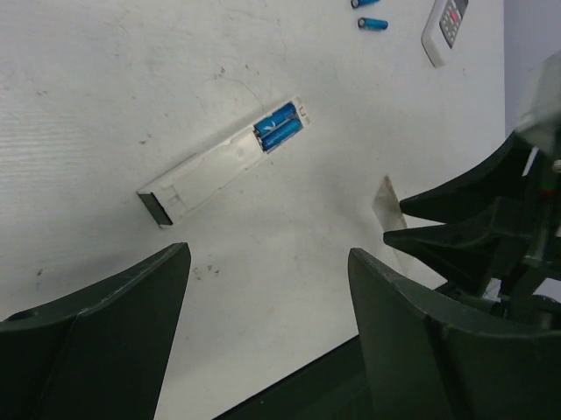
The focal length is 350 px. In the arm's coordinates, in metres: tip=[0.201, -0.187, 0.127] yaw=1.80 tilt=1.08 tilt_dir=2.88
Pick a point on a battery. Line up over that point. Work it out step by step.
Battery: at (267, 124)
Where the gripper would land: (164, 238)
Offset right in the image ≈ 0.070 m
Offset up in the image ≈ 0.084 m
Image right, in the arm's axes = (cos(yaw), sin(yaw)) = (cos(1.80), sin(1.80)) = (-0.227, 0.974)
Image up, in the arm's axes = (-sin(yaw), cos(yaw)) = (-0.974, -0.227)
Move = offset right * image right + offset up * image up = 0.070 * (-0.227, 0.974) + 0.084 * (-0.974, -0.227) = (-0.098, 0.049) m
New position = tip + move = (0.201, -0.187) + (-0.098, 0.049) = (0.103, -0.138) m
Distance to move = sqrt((-0.098)^2 + 0.049^2) = 0.110 m
Lined up before the move (within 0.02 m)? 0.110 >= 0.02, so no
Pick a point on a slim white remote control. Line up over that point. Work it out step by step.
Slim white remote control: at (439, 50)
Where the gripper would land: (164, 238)
Offset right in the image ≈ 0.356 m
Offset up in the image ≈ 0.233 m
Image right, in the arm's axes = (cos(yaw), sin(yaw)) = (cos(1.80), sin(1.80)) = (-0.227, 0.974)
Image up, in the arm's axes = (-sin(yaw), cos(yaw)) = (-0.974, -0.227)
Move = offset right * image right + offset up * image up = 0.356 * (-0.227, 0.974) + 0.233 * (-0.974, -0.227) = (-0.308, 0.294) m
New position = tip + move = (0.201, -0.187) + (-0.308, 0.294) = (-0.107, 0.107) m
Distance to move = sqrt((-0.308)^2 + 0.294^2) = 0.426 m
Lined up before the move (within 0.02 m)? 0.426 >= 0.02, so no
